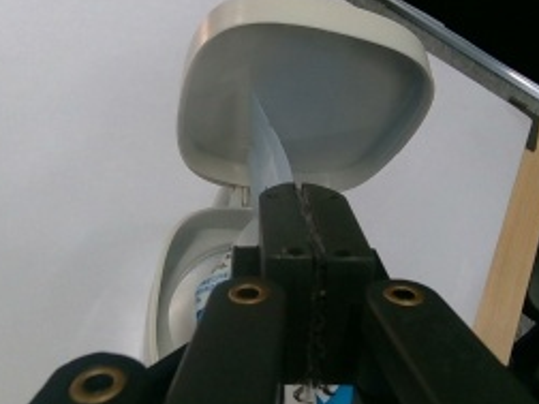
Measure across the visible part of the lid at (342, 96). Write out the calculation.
Physical span ≈ 7.5 cm
Opposite edges: (180, 96), (433, 96)
Apparent span = 433 - 180 = 253 px
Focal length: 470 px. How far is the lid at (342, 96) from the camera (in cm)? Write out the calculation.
Depth = focal length × physical span / apparent span = 470 × 7.5 / 253 = 13.9 cm
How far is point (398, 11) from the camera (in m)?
1.20
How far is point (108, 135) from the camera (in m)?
0.29
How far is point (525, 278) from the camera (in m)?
0.35
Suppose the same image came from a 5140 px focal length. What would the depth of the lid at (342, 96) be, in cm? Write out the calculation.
Depth = focal length × physical span / apparent span = 5140 × 7.5 / 253 = 152.4 cm
